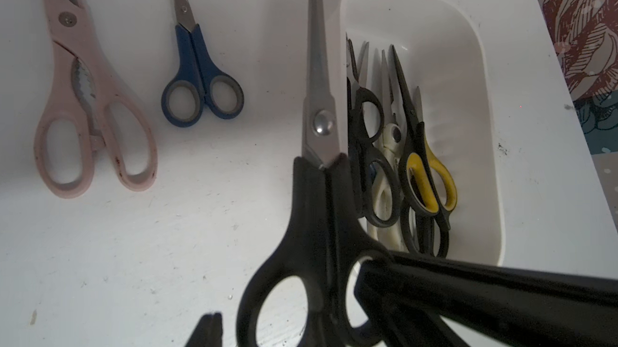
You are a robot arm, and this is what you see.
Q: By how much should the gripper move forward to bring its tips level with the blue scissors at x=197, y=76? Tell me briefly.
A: The blue scissors at x=197, y=76 is 18.8 cm ahead.
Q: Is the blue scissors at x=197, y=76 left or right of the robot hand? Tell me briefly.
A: Easy: left.
